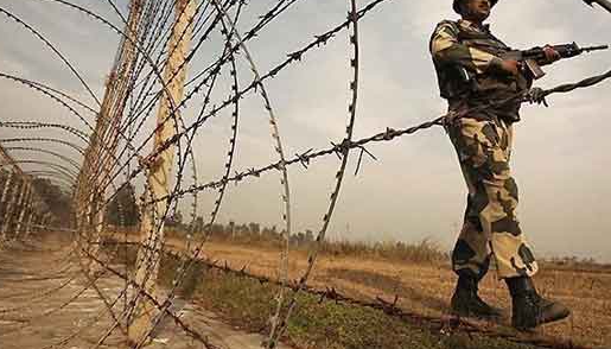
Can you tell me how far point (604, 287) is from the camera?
567 cm

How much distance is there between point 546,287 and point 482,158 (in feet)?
12.8

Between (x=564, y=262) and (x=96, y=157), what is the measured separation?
13887mm

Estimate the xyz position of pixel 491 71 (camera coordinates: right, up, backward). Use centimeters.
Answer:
(80, 44, -196)

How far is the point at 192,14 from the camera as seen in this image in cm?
292

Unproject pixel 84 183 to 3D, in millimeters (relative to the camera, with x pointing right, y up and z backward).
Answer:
(-2396, -94, -5193)

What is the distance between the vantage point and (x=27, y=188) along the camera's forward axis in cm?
1212

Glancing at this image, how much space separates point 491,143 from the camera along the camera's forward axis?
2148 millimetres

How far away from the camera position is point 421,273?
7.47 metres

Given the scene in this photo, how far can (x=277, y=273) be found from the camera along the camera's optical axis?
6.46 m

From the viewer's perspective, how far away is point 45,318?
3.54 meters

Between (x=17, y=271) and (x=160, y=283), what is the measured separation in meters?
2.00

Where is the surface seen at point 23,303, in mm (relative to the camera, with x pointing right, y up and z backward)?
(-2380, -1086, -4073)

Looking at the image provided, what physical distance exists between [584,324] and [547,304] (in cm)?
149

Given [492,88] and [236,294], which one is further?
[236,294]

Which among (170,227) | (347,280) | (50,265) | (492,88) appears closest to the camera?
(492,88)

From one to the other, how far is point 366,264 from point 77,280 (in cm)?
546

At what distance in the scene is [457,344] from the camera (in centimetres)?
250

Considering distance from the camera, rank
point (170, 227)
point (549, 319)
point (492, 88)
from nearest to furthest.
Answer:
point (549, 319) → point (492, 88) → point (170, 227)

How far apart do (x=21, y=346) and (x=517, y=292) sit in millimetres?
2623

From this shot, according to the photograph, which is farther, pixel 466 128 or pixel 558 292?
pixel 558 292

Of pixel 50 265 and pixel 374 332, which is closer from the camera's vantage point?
pixel 374 332

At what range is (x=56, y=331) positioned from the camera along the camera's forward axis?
3120 mm
